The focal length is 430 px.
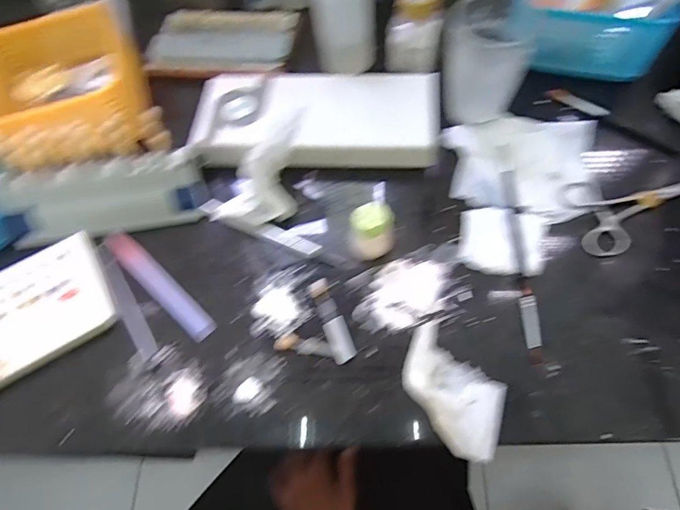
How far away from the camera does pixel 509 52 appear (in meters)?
0.350

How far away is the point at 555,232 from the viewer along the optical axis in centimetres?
34.6

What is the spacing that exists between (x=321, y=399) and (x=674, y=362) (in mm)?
255

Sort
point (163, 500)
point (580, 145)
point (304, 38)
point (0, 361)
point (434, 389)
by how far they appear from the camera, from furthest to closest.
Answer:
point (163, 500) > point (304, 38) > point (580, 145) > point (0, 361) > point (434, 389)

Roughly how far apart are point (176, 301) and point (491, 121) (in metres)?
0.322

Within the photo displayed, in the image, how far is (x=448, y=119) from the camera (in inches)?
15.92

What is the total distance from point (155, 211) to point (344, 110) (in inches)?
7.58

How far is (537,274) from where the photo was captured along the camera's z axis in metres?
0.334

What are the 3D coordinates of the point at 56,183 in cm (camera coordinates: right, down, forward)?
(-24.0, -6.1, 36.9)

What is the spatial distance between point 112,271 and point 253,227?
12.6 centimetres

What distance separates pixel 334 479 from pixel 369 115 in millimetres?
424

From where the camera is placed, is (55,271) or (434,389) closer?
(434,389)

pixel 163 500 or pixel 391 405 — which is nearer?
pixel 391 405

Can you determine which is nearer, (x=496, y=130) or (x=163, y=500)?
(x=496, y=130)

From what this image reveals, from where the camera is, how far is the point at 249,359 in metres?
0.327

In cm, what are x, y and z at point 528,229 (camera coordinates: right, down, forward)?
(15.5, -2.0, 34.8)

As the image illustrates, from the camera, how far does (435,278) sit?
34.2 cm

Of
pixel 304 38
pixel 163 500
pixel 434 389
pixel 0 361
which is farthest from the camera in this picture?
pixel 163 500

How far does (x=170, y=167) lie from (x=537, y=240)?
0.311 meters

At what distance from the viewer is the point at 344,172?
1.319ft

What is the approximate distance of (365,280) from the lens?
0.349m

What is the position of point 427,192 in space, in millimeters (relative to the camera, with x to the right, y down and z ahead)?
(79, -56, 384)

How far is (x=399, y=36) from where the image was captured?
16.46 inches
